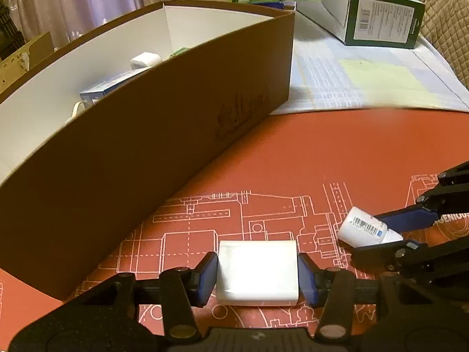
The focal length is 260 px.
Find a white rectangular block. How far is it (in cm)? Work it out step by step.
Location: (256, 273)
Endpoints: (256, 240), (256, 306)
Apparent size = 306 − 240 = 66 px
Physical size ≈ 4.1 cm
Depth = focal length × physical size ÷ apparent size = 260 × 4.1 ÷ 66 = 16.2 cm
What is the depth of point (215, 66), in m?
0.184
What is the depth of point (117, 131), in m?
0.145
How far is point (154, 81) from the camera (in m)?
0.148
